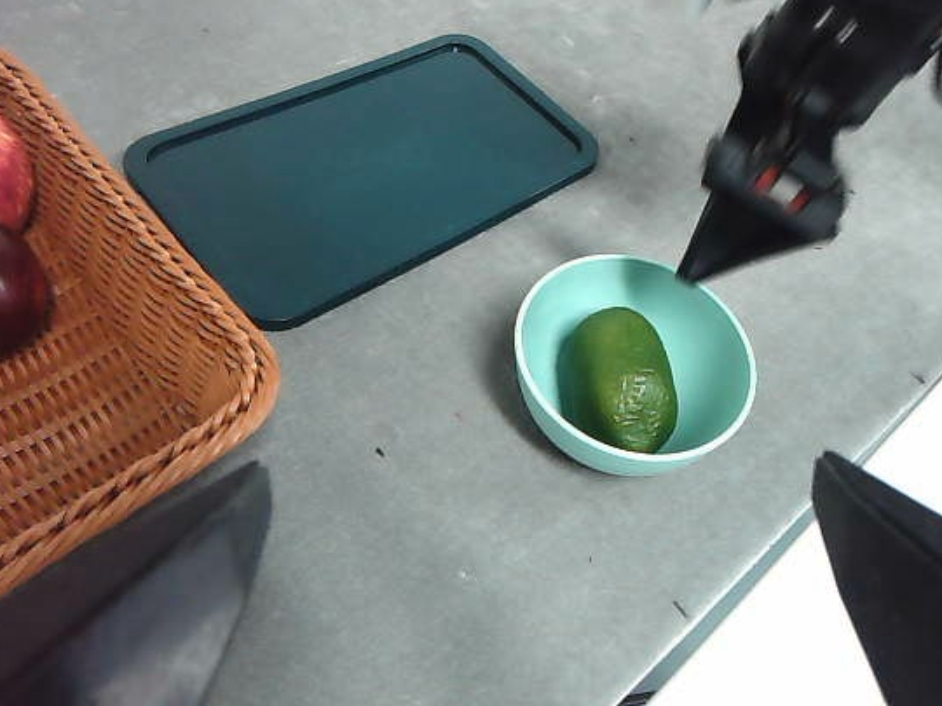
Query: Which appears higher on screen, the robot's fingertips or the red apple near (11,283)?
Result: the red apple near (11,283)
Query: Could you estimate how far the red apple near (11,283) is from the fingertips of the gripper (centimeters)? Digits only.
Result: 32.0
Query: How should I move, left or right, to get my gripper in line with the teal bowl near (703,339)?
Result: right
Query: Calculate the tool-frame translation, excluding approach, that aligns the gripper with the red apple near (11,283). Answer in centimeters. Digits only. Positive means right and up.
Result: -23.1, -4.7
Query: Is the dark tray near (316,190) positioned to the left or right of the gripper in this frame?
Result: left
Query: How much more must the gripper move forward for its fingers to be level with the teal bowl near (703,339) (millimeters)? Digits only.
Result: 276
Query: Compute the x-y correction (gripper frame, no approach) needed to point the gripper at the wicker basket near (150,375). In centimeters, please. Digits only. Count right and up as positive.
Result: -18.6, -9.8
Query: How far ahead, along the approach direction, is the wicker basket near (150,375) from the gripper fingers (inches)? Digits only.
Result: 9.1
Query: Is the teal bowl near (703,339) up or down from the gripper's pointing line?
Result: down
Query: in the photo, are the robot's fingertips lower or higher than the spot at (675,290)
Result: lower
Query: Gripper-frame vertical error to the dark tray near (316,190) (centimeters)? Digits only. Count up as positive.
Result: -4.0
